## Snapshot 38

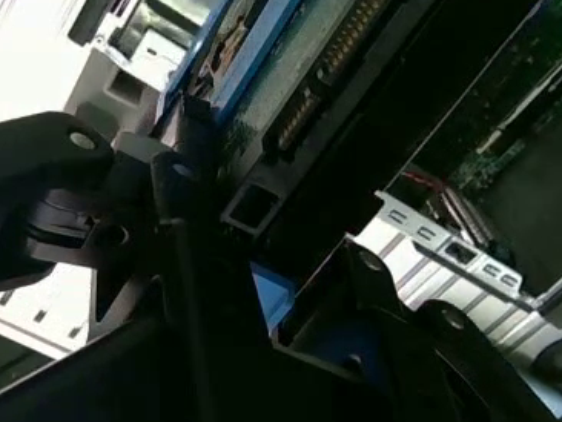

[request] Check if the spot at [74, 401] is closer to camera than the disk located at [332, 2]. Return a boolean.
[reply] True
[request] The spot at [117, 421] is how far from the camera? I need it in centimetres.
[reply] 6.7 centimeters
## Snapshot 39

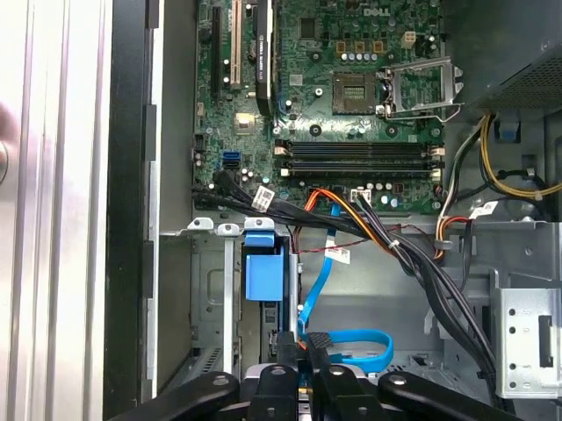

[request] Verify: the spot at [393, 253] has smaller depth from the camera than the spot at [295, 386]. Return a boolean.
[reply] False
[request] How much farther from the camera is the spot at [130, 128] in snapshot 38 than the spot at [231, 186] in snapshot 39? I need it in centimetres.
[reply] 21.2 centimeters
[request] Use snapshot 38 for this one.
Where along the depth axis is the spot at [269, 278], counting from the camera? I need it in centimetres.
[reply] 12.7 centimeters
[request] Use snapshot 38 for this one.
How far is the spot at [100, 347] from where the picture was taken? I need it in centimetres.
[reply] 7.5 centimeters
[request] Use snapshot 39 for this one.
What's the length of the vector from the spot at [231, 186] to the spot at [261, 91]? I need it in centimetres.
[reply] 8.2 centimeters
